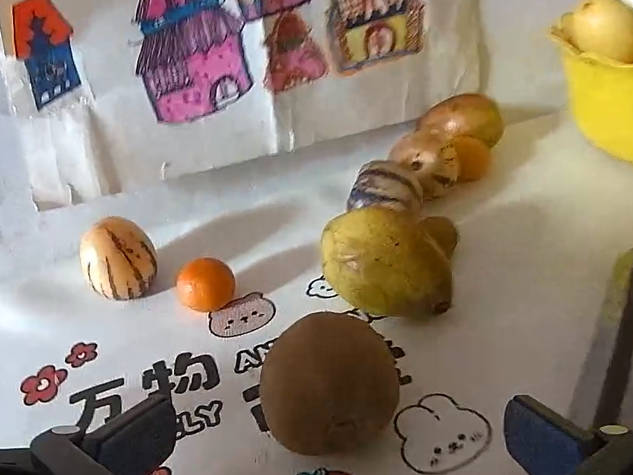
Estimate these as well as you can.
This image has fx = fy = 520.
(1) Viewed from the camera, which direction does the kiwi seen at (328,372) move if it trades places with the pale fruit seen at (608,26): right or left?
Solution: right
(2) Sweeping across the picture rightward, which of the kiwi or the pale fruit seen at (608,26) gets touched first?
Solution: the kiwi
(3) Would it be accurate to say the kiwi is farther from the camera than the pale fruit seen at (608,26)?
Solution: no
